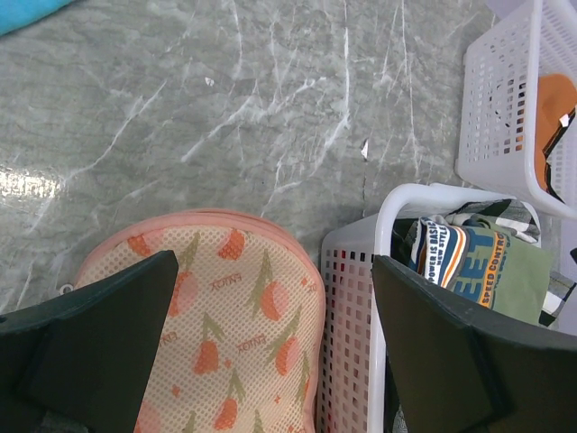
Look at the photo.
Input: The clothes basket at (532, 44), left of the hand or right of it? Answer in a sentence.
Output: To bring the tool in line with the clothes basket at (532, 44), nudge it right.
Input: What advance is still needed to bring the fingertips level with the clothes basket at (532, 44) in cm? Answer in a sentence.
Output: Ignoring sideways offset, the clothes basket at (532, 44) is ahead of the fingertips along the gripper's pointing direction by 31.2 centimeters.
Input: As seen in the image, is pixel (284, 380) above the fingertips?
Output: No.
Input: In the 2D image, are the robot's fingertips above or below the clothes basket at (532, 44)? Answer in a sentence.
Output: The robot's fingertips appear below the clothes basket at (532, 44) in the 2D image.
